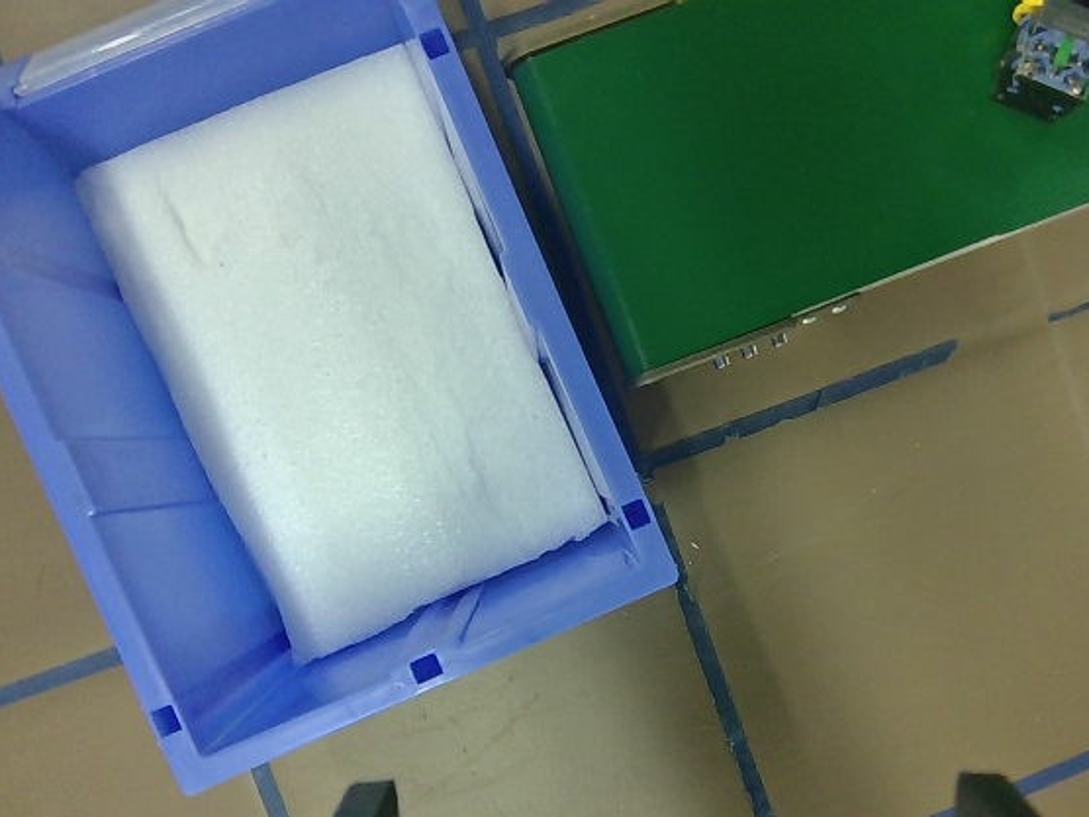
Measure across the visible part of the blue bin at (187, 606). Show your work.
Physical size ≈ 20.3 cm
Edge pixels: (31, 458), (533, 245)
Apparent size = √((533 − 31)² + (458 − 245)²) = 545 px
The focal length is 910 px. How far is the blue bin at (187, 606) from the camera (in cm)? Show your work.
Depth = focal length × physical size ÷ apparent size = 910 × 20.3 ÷ 545 = 33.9 cm
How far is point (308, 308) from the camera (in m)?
0.429
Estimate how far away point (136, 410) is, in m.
0.394
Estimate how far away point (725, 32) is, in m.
0.403
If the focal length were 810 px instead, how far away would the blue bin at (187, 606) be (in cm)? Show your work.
Depth = focal length × physical size ÷ apparent size = 810 × 20.3 ÷ 545 = 30.2 cm
